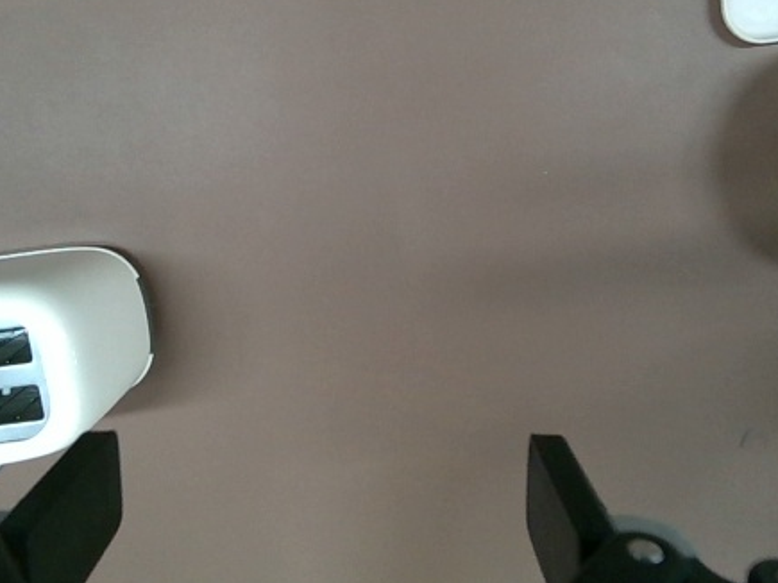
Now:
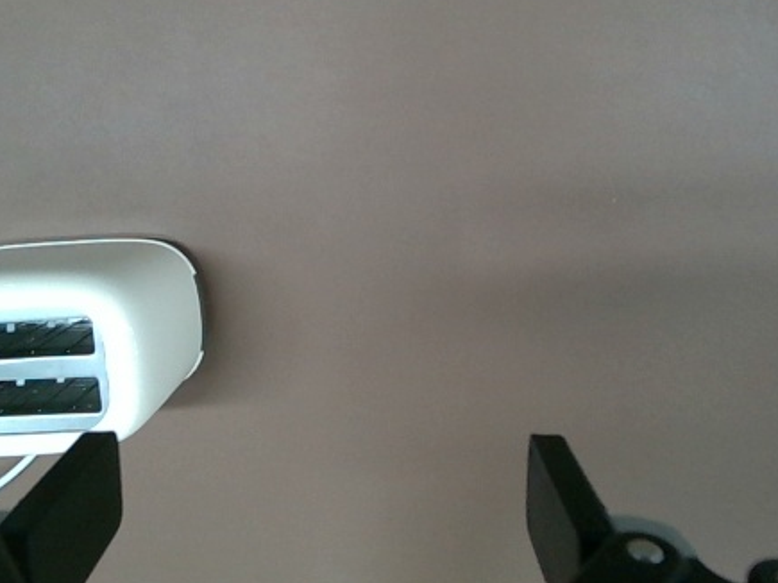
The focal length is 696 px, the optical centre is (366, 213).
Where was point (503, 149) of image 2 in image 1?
[433, 131]
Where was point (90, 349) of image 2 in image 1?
[28, 358]
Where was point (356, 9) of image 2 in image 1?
[277, 4]
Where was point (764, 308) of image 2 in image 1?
[700, 267]
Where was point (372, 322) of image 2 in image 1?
[319, 312]
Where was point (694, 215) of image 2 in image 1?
[625, 182]
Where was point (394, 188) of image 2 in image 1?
[329, 178]
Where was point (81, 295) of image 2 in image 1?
[18, 306]
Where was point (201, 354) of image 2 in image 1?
[151, 357]
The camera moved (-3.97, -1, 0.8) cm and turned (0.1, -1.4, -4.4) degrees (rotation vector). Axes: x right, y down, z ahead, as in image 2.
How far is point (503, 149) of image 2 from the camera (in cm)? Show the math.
Same point in image 1: (433, 131)
Lens distortion: small
Corrected for the turn = (433, 131) rotated by (-0.1, 1.4, 4.4) degrees = (456, 138)
Shift in x = 456 - 503 = -47 px
Pixels from centre = 456 - 366 = 90 px
Depth = (focal length * move right - pixels from centre * move ahead) / shift = (696 * (-3.97) - 90 * 0.8) / (-47) = (-2763.12 - 72) / (-47) = -2835.12 / (-47) = 60.3 cm
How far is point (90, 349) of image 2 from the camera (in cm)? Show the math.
Same point in image 1: (28, 358)
Lens distortion: small
Corrected for the turn = (28, 358) rotated by (-0.1, 1.4, 4.4) degrees = (39, 332)
Shift in x = 39 - 90 = -51 px
Pixels from centre = 39 - 366 = -327 px
Depth = (focal length * move right - pixels from centre * move ahead) / shift = (696 * (-3.97) - (-327) * 0.8) / (-51) = (-2763.12 - (-261.6)) / (-51) = -2501.52 / (-51) = 49.0 cm
